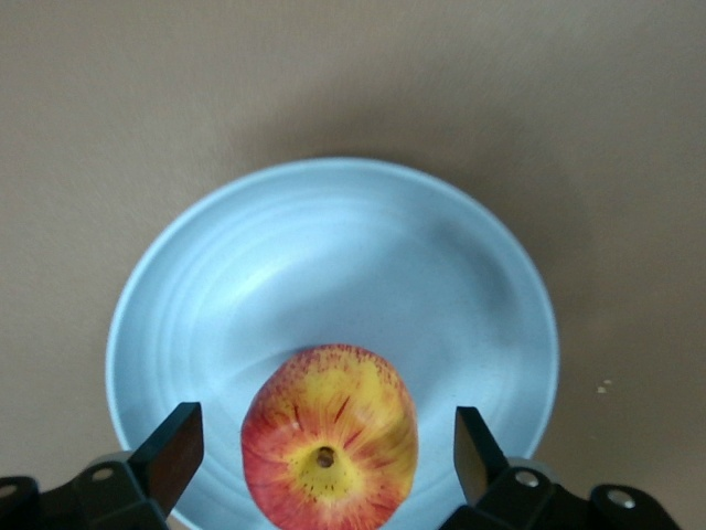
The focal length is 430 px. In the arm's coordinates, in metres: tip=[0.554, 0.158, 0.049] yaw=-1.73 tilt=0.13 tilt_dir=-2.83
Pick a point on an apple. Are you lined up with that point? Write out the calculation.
Apple: pixel (327, 443)
Going straight down, the gripper lands at: (329, 431)
Gap right in the picture ≈ -0.001 m
Gap up in the picture ≈ 0.001 m
Picture right, in the arm's axes = (cos(yaw), sin(yaw)) = (cos(-1.73), sin(-1.73)) = (-0.159, -0.987)
Picture up, in the arm's axes = (-sin(yaw), cos(yaw)) = (0.987, -0.159)
Move = gap right · picture right + gap up · picture up = -0.001 · (-0.159, -0.987) + 0.001 · (0.987, -0.159) = (0.001, 0.001) m
New position = tip + move = (0.554, 0.158) + (0.001, 0.001) = (0.555, 0.159) m
Distance to move = √(0.001² + 0.001²) = 0.001 m
Lined up (within 0.02 m)? 0.001 < 0.02, so yes
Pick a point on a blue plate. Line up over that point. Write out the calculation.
Blue plate: pixel (332, 244)
Going straight down, the gripper lands at: (329, 431)
Gap right in the picture ≈ 0.004 m
Gap up in the picture ≈ 0.066 m
Picture right, in the arm's axes = (cos(yaw), sin(yaw)) = (cos(-1.73), sin(-1.73)) = (-0.159, -0.987)
Picture up, in the arm's axes = (-sin(yaw), cos(yaw)) = (0.987, -0.159)
Move = gap right · picture right + gap up · picture up = 0.004 · (-0.159, -0.987) + 0.066 · (0.987, -0.159) = (0.065, -0.014) m
New position = tip + move = (0.554, 0.158) + (0.065, -0.014) = (0.619, 0.144) m
Distance to move = √(0.065² + (-0.014)²) = 0.066 m
Lined up to begin with (within 0.02 m)? 0.066 ≥ 0.02, so no
